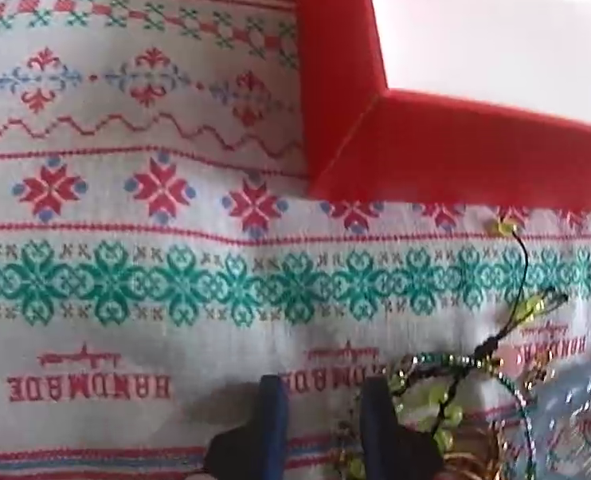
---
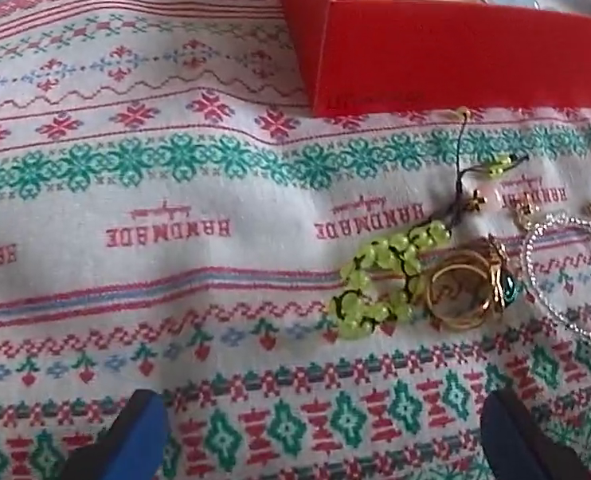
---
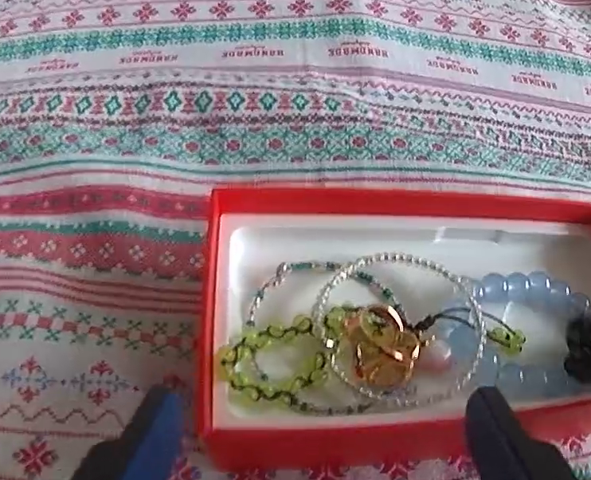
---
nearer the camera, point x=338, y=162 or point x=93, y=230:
point x=93, y=230
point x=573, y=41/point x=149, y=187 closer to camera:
point x=149, y=187
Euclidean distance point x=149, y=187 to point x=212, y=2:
0.179 m
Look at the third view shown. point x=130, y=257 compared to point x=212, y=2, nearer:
point x=130, y=257
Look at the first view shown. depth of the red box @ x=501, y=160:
0.111 m
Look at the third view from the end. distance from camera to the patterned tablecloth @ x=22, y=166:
0.104 m
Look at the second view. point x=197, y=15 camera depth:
0.210 m
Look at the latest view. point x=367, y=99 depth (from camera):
0.288 m
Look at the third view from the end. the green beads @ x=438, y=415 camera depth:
0.125 m
